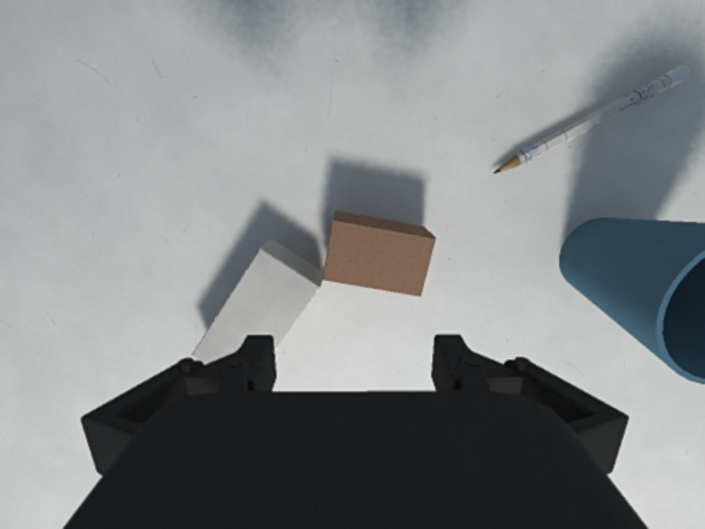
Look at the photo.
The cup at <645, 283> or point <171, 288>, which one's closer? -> cup at <645, 283>
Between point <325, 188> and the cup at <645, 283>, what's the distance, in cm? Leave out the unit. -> 18.7
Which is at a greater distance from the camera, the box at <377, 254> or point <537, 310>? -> point <537, 310>
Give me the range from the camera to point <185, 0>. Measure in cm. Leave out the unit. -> 21.0
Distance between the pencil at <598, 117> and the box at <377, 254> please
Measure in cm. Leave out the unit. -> 16.5
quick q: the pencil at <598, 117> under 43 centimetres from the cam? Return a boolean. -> True
